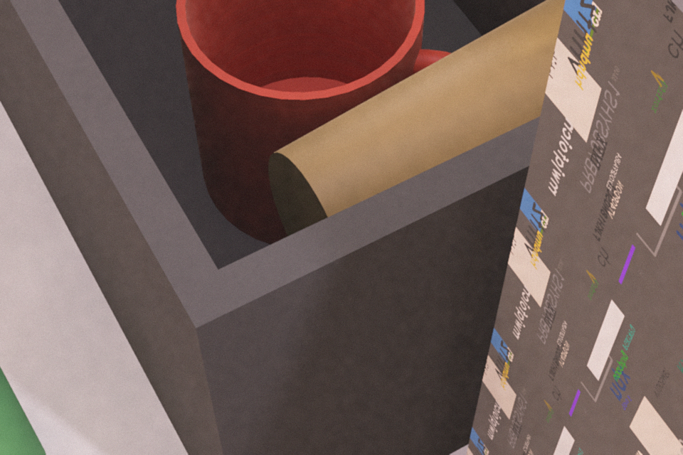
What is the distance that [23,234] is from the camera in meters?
0.486

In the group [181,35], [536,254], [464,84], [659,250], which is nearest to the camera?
[659,250]

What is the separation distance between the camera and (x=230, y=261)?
476mm

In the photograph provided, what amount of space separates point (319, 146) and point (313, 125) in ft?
0.173

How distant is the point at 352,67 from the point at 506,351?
226mm

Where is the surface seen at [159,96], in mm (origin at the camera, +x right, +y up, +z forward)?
(-75, 54, 517)

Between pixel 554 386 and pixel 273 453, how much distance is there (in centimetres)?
10.0

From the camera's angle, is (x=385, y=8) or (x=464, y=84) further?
(x=385, y=8)

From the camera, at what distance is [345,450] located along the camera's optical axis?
38.1 cm

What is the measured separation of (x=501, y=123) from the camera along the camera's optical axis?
1.186ft

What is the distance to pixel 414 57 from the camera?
422 millimetres

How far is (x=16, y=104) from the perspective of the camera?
0.452 m

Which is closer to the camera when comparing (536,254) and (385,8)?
(536,254)

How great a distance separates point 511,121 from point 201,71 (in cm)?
10.9

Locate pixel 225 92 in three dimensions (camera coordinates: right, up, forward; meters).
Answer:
(-0.038, 0.044, 0.410)

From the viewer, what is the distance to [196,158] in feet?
1.643

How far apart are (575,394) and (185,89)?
28.5 centimetres

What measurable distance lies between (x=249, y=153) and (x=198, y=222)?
0.062m

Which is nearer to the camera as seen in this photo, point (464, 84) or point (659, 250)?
point (659, 250)

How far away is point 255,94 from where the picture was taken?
0.402m

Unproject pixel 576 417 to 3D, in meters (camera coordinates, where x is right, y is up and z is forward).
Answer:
(0.052, -0.042, 0.280)

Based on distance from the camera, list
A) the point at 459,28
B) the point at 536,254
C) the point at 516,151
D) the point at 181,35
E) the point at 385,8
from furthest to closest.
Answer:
the point at 459,28
the point at 385,8
the point at 181,35
the point at 516,151
the point at 536,254

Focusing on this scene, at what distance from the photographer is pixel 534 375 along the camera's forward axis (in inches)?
11.50
